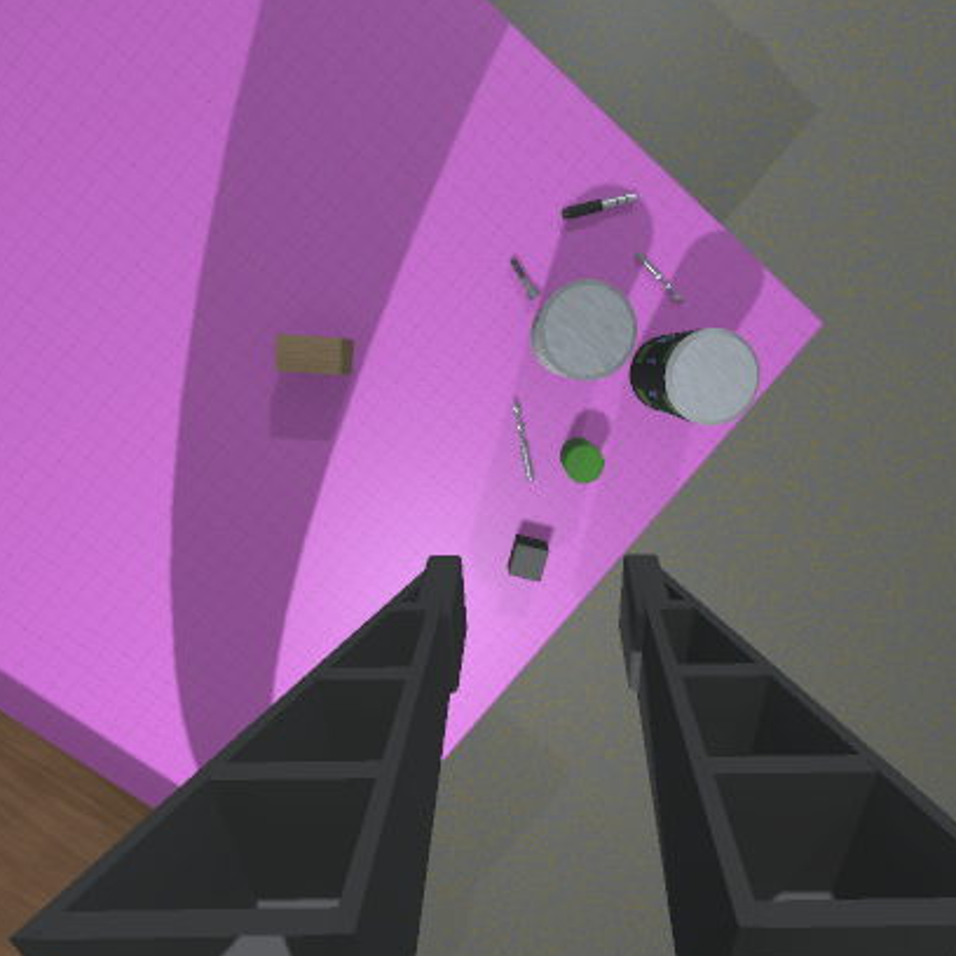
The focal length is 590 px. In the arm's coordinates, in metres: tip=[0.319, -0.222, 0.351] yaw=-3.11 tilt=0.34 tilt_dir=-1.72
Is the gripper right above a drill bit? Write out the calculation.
Drill bit: pixel (523, 444)
Where the gripper would land: (512, 415)
Error right in the picture ≈ 0.009 m
Error up in the picture ≈ -0.025 m
Picture right, in the arm's axes = (cos(yaw), sin(yaw)) = (cos(-3.11), sin(-3.11)) = (-1.000, -0.032)
Picture up, in the arm's axes = (-sin(yaw), cos(yaw)) = (0.032, -1.000)
Move = error right × picture right + error up × picture up = 0.009 × (-1.000, -0.032) + (-0.025) × (0.032, -1.000) = (-0.010, 0.025) m
New position = tip + move = (0.319, -0.222) + (-0.010, 0.025) = (0.309, -0.197) m
Distance to move = √((-0.010)² + 0.025²) = 0.027 m
Lined up (within 0.02 m)? 0.027 ≥ 0.02, so no
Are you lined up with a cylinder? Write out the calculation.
Cylinder: pixel (582, 460)
Where the gripper would land: (512, 415)
Error right in the picture ≈ 0.055 m
Error up in the picture ≈ -0.034 m
Picture right, in the arm's axes = (cos(yaw), sin(yaw)) = (cos(-3.11), sin(-3.11)) = (-1.000, -0.032)
Picture up, in the arm's axes = (-sin(yaw), cos(yaw)) = (0.032, -1.000)
Move = error right × picture right + error up × picture up = 0.055 × (-1.000, -0.032) + (-0.034) × (0.032, -1.000) = (-0.056, 0.032) m
New position = tip + move = (0.319, -0.222) + (-0.056, 0.032) = (0.263, -0.190) m
Distance to move = √((-0.056)² + 0.032²) = 0.064 m
Lined up (within 0.02 m)? 0.064 ≥ 0.02, so no
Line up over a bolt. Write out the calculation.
Bolt: pixel (526, 282)
Where the gripper would land: (512, 415)
Error right in the picture ≈ 0.013 m
Error up in the picture ≈ 0.111 m
Picture right, in the arm's axes = (cos(yaw), sin(yaw)) = (cos(-3.11), sin(-3.11)) = (-1.000, -0.032)
Picture up, in the arm's axes = (-sin(yaw), cos(yaw)) = (0.032, -1.000)
Move = error right × picture right + error up × picture up = 0.013 × (-1.000, -0.032) + 0.111 × (0.032, -1.000) = (-0.009, -0.111) m
New position = tip + move = (0.319, -0.222) + (-0.009, -0.111) = (0.310, -0.333) m
Distance to move = √((-0.009)² + (-0.111)²) = 0.111 m
Lined up before the move (within 0.02 m)? 0.111 ≥ 0.02, so no
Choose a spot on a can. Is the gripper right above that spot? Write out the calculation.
Can: pixel (584, 331)
Where the gripper would land: (512, 415)
Error right in the picture ≈ 0.046 m
Error up in the picture ≈ 0.066 m
Picture right, in the arm's axes = (cos(yaw), sin(yaw)) = (cos(-3.11), sin(-3.11)) = (-1.000, -0.032)
Picture up, in the arm's axes = (-sin(yaw), cos(yaw)) = (0.032, -1.000)
Move = error right × picture right + error up × picture up = 0.046 × (-1.000, -0.032) + 0.066 × (0.032, -1.000) = (-0.044, -0.067) m
New position = tip + move = (0.319, -0.222) + (-0.044, -0.067) = (0.275, -0.289) m
Distance to move = √((-0.044)² + (-0.067)²) = 0.080 m
Lined up (within 0.02 m)? 0.080 ≥ 0.02, so no
